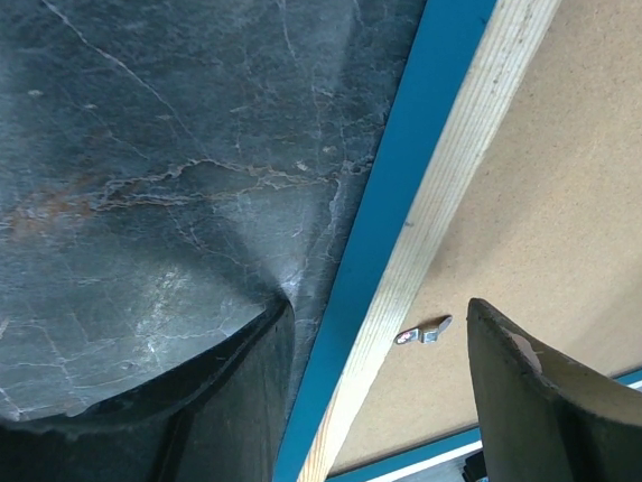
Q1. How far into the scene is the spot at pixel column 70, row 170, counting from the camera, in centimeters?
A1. Looks like 9.8 centimeters.

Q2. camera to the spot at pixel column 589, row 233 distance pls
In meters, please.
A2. Maybe 0.172 meters.

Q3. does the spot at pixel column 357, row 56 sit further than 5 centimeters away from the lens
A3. yep

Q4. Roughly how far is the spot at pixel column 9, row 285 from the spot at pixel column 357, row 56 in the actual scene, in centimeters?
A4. Just about 8.9 centimeters.

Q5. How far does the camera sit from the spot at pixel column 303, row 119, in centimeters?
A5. Somewhere near 10.6 centimeters.

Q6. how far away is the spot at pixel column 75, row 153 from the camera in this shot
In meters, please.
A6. I'd say 0.096 meters.

